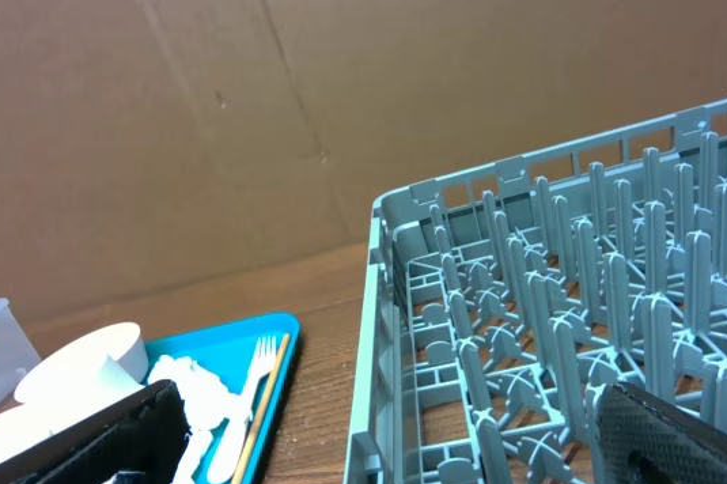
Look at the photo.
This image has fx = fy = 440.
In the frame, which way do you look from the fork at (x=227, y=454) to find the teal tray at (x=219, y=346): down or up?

up

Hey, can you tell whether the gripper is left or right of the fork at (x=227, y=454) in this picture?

right

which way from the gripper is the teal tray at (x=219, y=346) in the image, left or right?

left

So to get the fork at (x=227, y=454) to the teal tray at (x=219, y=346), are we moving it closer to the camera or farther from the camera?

farther

